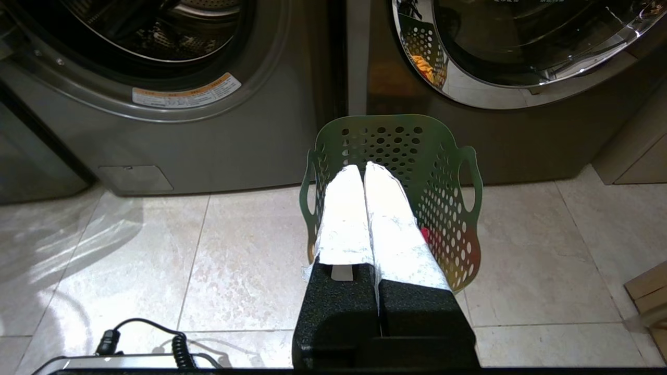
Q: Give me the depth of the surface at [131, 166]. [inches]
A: I'd estimate 35.5 inches.
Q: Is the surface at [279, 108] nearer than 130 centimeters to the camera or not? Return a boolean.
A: true
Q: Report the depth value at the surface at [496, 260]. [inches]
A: Around 33.5 inches.
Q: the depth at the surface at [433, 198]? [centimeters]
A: 78.3 centimeters from the camera.
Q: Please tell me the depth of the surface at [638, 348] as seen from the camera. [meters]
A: Estimated at 0.717 meters.
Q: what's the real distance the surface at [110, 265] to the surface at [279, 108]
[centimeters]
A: Around 62.0 centimeters, point to point.
